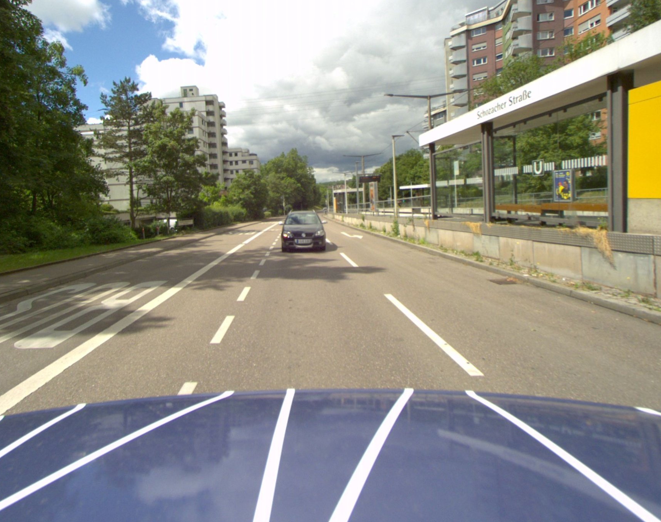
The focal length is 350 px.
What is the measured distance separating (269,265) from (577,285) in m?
7.39

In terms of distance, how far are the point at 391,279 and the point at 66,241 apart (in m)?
16.8

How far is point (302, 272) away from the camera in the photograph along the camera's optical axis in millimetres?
9453

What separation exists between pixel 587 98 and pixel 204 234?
70.4 feet

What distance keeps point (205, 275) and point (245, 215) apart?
37896 mm

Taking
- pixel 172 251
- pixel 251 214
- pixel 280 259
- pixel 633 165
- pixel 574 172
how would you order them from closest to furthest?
pixel 633 165 → pixel 574 172 → pixel 280 259 → pixel 172 251 → pixel 251 214

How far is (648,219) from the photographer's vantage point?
5.33m

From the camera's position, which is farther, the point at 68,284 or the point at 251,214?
the point at 251,214

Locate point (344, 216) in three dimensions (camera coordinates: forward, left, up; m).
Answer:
(36.86, -1.19, 4.75)

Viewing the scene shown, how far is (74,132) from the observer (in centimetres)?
1845

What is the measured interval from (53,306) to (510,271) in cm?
946

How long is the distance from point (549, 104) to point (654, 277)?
3375 mm

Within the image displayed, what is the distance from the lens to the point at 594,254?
6250 mm

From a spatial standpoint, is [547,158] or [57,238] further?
[547,158]

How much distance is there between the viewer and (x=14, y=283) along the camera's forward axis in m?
7.82

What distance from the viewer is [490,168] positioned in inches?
352

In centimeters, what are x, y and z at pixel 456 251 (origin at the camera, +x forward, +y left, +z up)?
(1121, -371, 37)

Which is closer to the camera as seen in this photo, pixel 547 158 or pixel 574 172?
pixel 574 172

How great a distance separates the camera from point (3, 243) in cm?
1321

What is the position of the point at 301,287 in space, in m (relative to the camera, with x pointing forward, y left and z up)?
(7.61, 0.70, -0.54)

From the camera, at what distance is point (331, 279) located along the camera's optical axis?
8418 millimetres

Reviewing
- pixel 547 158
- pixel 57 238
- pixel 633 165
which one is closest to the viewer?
pixel 633 165

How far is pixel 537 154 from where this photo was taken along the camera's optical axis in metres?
33.9
